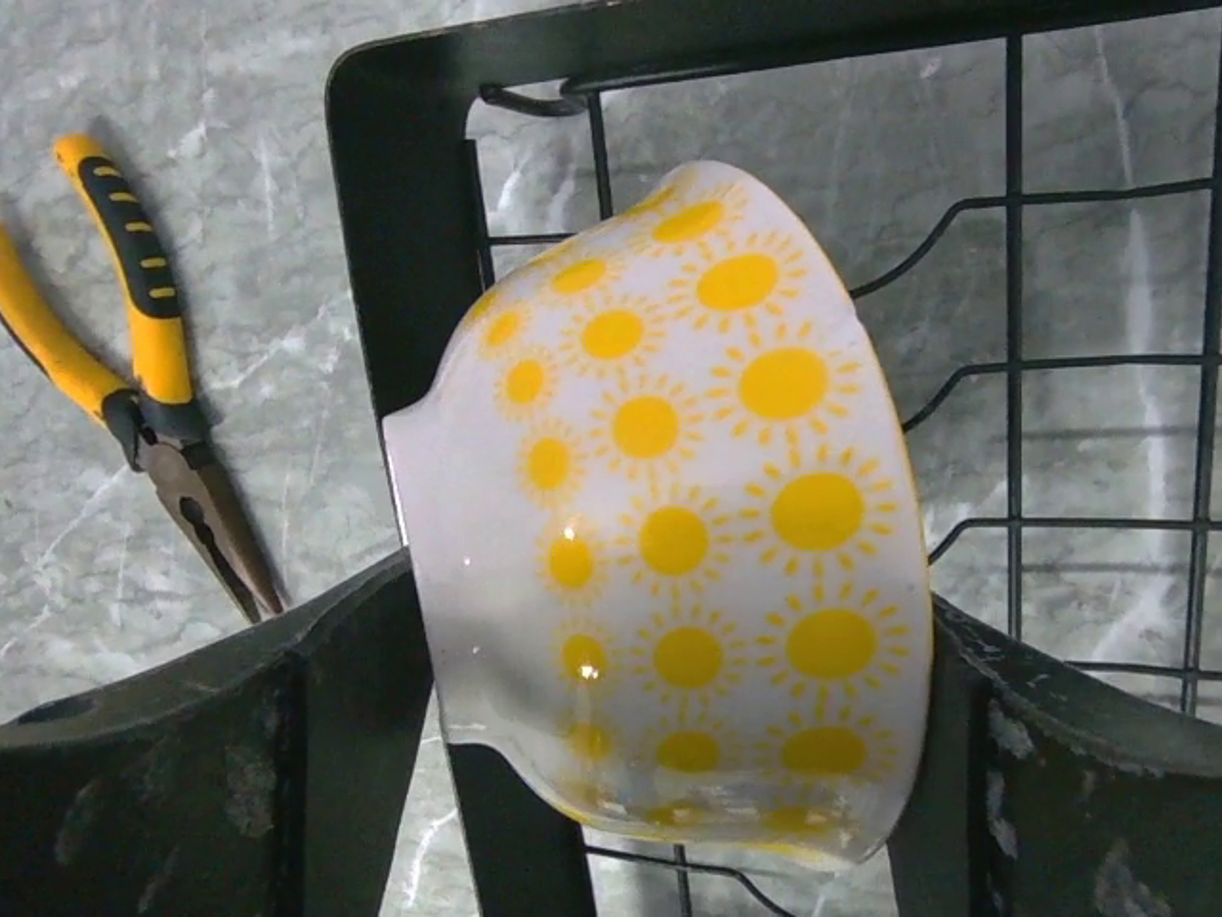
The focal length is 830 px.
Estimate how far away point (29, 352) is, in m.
0.270
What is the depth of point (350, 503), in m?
0.267
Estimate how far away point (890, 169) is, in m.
0.194
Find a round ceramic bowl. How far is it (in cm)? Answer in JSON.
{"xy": [655, 501], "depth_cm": 9.5}
